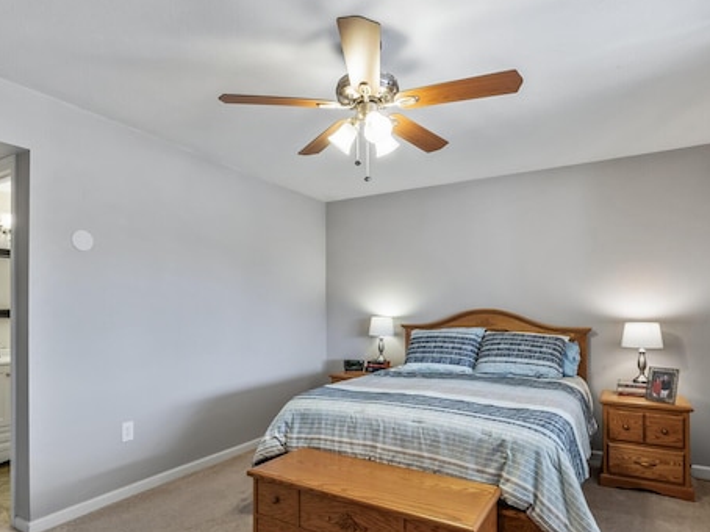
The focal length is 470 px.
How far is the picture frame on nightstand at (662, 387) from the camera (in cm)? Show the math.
Edge pixels: (662, 367), (662, 402)
True span ≈ 23.9 cm
Span in pixels = 402 − 367 = 35 px
Depth = focal length × true span / span in pixels = 470 × 23.9 / 35 = 320.9 cm
